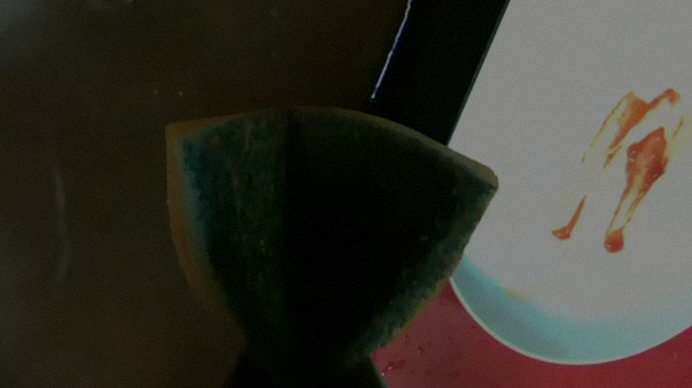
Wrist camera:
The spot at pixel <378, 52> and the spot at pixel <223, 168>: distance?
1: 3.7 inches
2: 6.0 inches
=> 1
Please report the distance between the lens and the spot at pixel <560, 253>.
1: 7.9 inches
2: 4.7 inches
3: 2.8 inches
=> 1
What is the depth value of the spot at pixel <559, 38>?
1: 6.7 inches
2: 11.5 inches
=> 1
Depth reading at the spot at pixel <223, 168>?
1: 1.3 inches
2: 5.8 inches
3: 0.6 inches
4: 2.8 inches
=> 4
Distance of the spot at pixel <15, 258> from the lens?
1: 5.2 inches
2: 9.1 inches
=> 1
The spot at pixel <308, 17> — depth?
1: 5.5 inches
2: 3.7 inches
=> 1
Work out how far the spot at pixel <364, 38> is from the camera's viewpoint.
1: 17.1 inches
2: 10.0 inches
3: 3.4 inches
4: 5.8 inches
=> 4
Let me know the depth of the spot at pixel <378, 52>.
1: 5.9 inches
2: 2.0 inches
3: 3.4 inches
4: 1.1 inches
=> 1
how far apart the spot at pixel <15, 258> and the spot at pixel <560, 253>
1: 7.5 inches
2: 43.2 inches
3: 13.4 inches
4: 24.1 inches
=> 1
